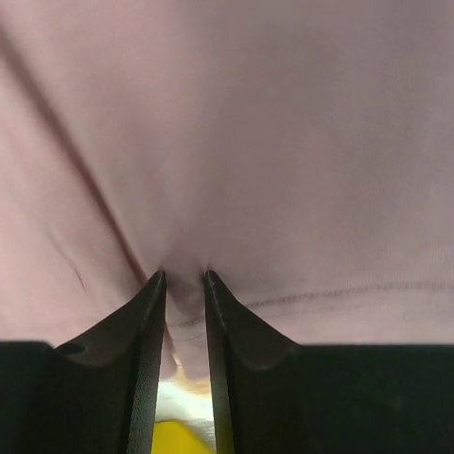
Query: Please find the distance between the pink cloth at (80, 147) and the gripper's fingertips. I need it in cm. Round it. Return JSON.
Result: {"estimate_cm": 6}
